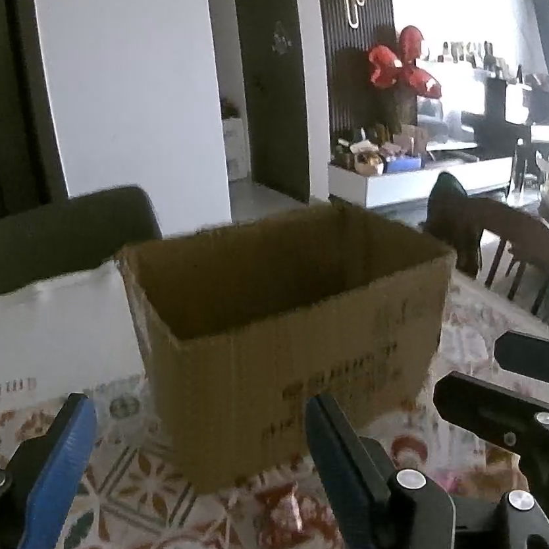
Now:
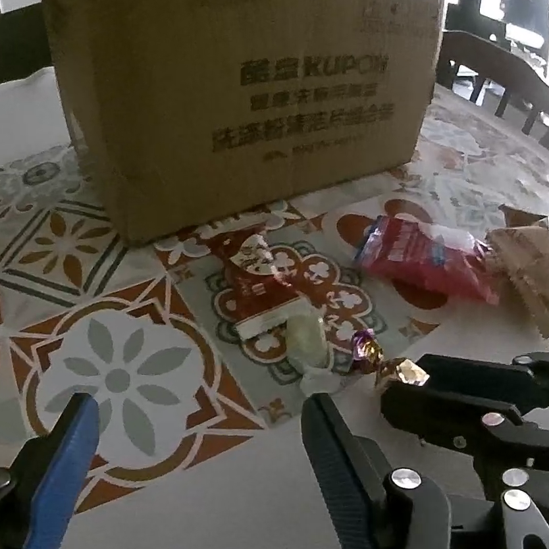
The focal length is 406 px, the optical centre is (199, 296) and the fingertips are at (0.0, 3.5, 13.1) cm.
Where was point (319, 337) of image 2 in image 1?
out of view
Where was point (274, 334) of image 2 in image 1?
out of view
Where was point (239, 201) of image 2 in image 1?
[280, 454]
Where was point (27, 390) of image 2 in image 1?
out of view
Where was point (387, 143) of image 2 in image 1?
[396, 391]
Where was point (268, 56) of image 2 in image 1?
[302, 377]
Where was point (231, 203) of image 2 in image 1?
[274, 457]
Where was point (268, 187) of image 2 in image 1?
[301, 444]
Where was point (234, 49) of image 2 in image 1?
[276, 380]
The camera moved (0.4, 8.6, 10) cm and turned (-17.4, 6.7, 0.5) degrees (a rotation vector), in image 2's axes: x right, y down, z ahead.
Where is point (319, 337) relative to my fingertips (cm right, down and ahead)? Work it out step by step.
In image 1: out of view, so can't triangulate
Depth ≈ 16.6 cm
Right of the camera ≈ 5.1 cm
Down from the camera ≈ 1.7 cm
Offset = (right, down, depth) - fingertips = (5.1, 1.7, 16.6) - (0.0, 3.5, 13.1) = (5.1, -1.8, 3.5) cm
Would the fingertips close on that exact spot? no
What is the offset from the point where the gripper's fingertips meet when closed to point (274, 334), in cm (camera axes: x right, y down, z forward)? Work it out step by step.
In image 1: out of view, so can't triangulate
Depth ≈ 17.9 cm
Right of the camera = (x - centre x) · depth / focal length = (274 - 199) · 17.9 / 406 = 3.3 cm
Down from the camera = (y - centre y) · depth / focal length = (334 - 296) · 17.9 / 406 = 1.7 cm
Offset = (right, down, depth) - fingertips = (3.3, 1.7, 17.9) - (0.0, 3.5, 13.1) = (3.3, -1.8, 4.8) cm
Would the fingertips close on that exact spot? no
